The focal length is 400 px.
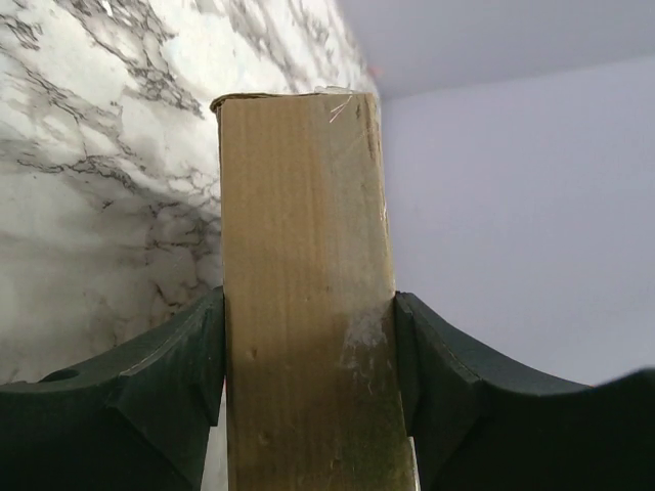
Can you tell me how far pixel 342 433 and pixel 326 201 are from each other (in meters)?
0.079

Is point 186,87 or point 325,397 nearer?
point 325,397

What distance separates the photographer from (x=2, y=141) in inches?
6.87

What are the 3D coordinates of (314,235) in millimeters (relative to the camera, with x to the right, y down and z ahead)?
(-6, -5, 143)

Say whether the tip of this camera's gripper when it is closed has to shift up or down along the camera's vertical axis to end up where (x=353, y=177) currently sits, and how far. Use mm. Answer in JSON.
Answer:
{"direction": "up", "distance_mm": 46}

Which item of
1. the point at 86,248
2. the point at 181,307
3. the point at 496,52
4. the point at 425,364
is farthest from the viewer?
the point at 496,52

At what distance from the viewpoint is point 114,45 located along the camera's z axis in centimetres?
23.0

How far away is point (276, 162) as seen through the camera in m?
0.146

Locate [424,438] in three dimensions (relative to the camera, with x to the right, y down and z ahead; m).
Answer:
(0.025, 0.050, 0.106)

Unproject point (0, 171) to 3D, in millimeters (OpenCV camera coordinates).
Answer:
(-144, -35, 173)

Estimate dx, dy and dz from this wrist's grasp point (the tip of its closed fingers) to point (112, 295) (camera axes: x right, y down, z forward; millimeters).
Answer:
(-116, 6, 75)

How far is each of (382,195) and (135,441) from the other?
0.109m

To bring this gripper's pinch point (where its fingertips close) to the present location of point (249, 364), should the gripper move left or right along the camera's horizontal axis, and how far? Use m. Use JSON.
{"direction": "left", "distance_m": 0.020}

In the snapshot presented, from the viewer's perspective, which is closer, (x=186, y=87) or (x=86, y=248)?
(x=86, y=248)

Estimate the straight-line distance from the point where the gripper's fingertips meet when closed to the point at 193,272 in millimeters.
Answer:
168

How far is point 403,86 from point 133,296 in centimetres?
76.4

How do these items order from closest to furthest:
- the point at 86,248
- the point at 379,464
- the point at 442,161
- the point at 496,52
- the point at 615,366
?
the point at 379,464
the point at 86,248
the point at 615,366
the point at 496,52
the point at 442,161

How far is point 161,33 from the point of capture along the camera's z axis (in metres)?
0.265

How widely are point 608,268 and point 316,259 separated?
2.430ft

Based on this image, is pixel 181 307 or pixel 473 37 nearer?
pixel 181 307

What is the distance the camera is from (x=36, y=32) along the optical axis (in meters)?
0.189

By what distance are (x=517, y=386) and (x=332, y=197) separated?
0.315 feet

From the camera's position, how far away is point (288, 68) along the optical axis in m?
0.442

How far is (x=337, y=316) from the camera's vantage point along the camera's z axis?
13.8 cm

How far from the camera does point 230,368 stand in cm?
13.2

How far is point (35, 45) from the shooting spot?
188 millimetres

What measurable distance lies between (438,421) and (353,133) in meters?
0.105
